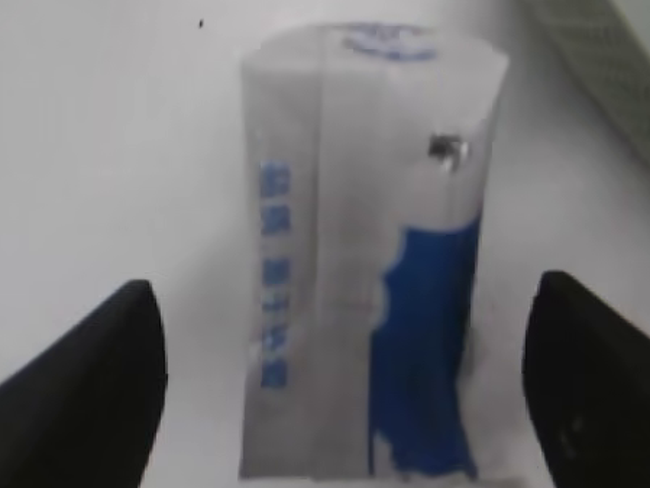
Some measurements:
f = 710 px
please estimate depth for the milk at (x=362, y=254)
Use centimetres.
10.8 centimetres or so.
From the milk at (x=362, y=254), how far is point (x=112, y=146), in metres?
Just about 0.118 metres.
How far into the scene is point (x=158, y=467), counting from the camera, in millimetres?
222 millimetres or so.
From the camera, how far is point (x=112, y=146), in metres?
I'd estimate 0.202 metres.
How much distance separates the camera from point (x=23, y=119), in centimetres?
Estimated at 20.1 centimetres.
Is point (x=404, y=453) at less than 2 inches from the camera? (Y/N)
N
